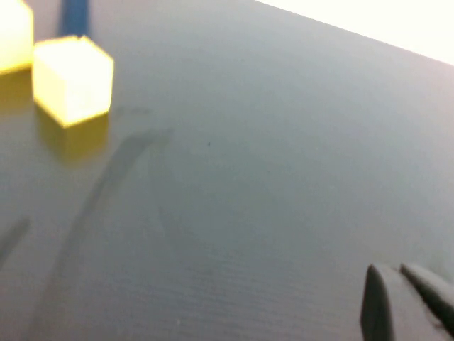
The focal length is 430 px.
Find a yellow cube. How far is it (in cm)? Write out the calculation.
Location: (73, 79)
Edges: (32, 82), (112, 82)
Span in pixels = 112 - 32 = 80 px
Actual span ≈ 5.1 cm
Depth = focal length * actual span / span in pixels = 430 * 5.1 / 80 = 27.4 cm
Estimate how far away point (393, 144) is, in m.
0.379
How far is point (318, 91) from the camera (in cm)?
41.8
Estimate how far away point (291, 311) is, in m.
0.227
